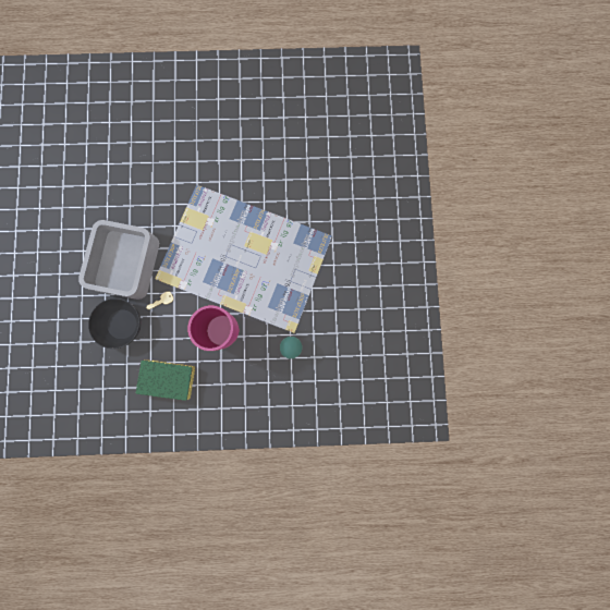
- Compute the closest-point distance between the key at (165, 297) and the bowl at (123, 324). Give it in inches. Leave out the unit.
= 0.7
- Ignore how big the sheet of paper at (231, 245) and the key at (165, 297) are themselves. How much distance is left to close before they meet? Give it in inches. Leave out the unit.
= 0.6
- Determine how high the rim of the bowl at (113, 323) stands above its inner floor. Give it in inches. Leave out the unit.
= 1.3
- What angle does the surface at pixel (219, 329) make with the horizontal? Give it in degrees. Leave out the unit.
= 0
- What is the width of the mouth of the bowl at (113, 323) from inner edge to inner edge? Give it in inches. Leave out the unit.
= 3.7
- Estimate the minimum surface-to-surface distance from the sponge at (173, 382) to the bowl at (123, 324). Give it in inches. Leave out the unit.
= 1.5
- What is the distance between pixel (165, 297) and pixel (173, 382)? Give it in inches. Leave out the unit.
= 6.6
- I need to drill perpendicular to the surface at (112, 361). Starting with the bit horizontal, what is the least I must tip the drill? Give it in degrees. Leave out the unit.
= 90
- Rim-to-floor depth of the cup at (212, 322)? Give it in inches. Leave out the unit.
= 3.8
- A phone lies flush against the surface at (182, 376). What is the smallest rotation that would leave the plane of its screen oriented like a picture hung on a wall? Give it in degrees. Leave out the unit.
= 90
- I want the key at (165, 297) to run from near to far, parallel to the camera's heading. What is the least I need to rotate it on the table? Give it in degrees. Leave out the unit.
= 58
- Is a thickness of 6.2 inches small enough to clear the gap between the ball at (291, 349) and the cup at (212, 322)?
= No.
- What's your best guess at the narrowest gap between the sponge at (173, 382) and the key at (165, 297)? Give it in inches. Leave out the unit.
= 3.9
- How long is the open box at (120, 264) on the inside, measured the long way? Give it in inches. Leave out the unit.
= 4.5
